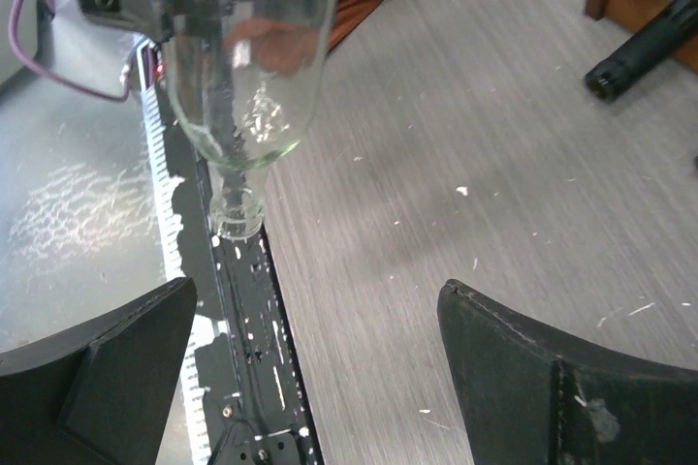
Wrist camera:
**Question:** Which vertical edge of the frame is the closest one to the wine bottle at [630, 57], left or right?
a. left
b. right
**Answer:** b.

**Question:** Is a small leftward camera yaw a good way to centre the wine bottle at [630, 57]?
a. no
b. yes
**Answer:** a.

